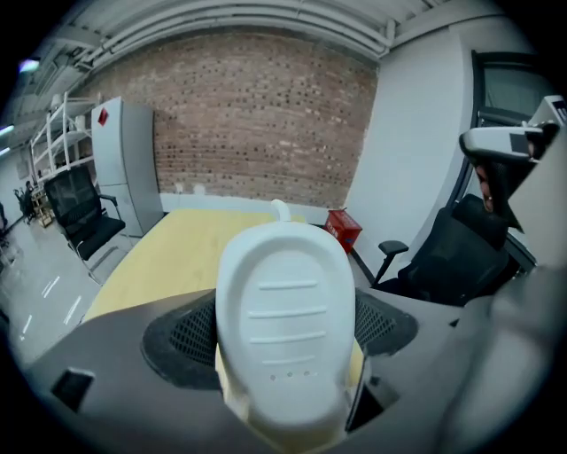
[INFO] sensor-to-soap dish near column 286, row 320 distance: 7 cm
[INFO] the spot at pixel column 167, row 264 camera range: 27 cm
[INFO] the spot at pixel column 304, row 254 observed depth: 7 cm
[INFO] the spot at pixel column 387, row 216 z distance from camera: 112 cm
